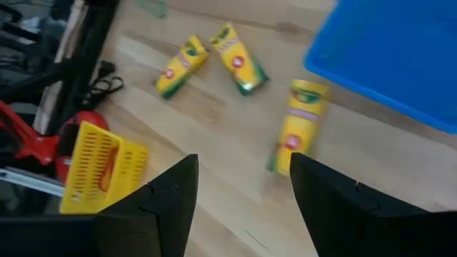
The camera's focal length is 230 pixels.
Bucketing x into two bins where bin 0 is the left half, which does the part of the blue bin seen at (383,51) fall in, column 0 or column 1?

column 1

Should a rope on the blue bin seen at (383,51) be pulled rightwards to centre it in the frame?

no

